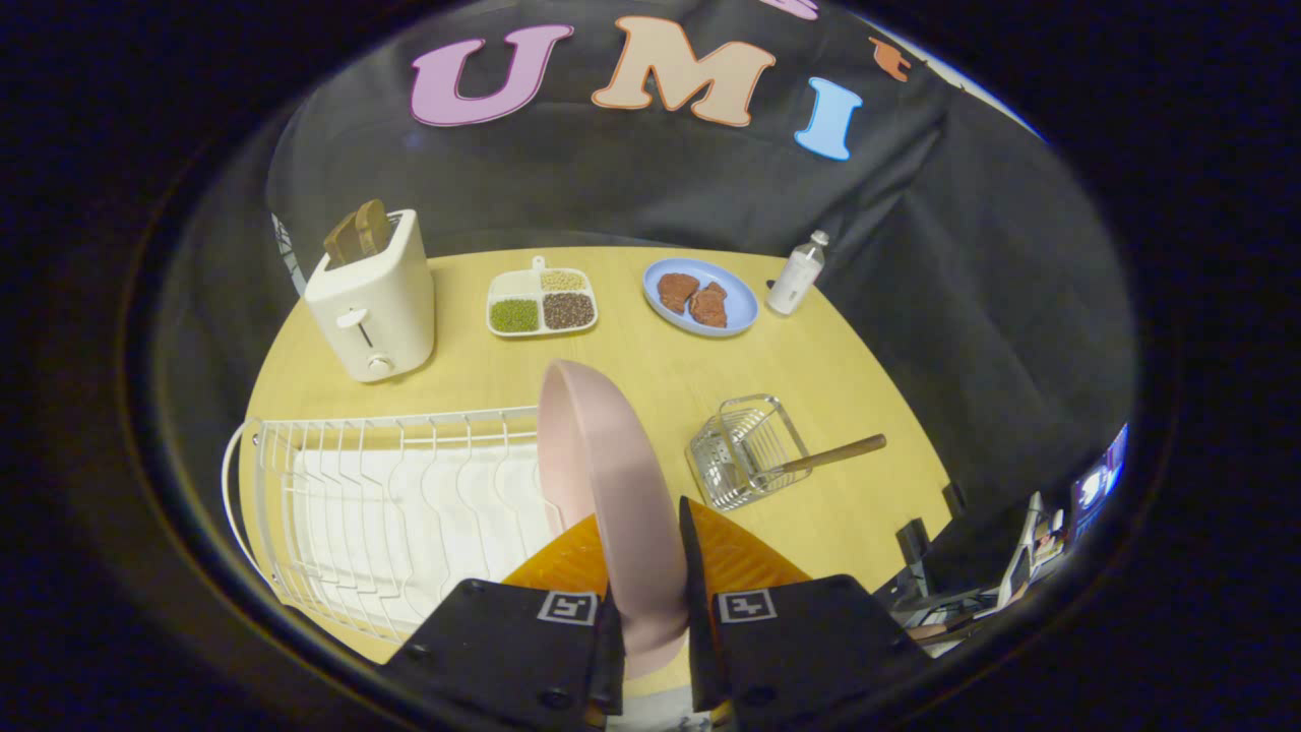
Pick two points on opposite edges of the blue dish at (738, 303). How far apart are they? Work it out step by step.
True size: about 20.7 cm
Edges: (643, 280), (757, 315)
Size in the image = sqrt((757 - 643)^2 + (315 - 280)^2) = 119 px
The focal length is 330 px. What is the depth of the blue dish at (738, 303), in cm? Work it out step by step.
Depth = focal length * true size / size in the image = 330 * 20.7 / 119 = 57.4 cm
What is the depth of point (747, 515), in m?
0.33
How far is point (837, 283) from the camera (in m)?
0.97
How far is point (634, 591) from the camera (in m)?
0.07
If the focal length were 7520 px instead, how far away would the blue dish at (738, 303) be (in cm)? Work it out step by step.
Depth = focal length * true size / size in the image = 7520 * 20.7 / 119 = 1308.1 cm
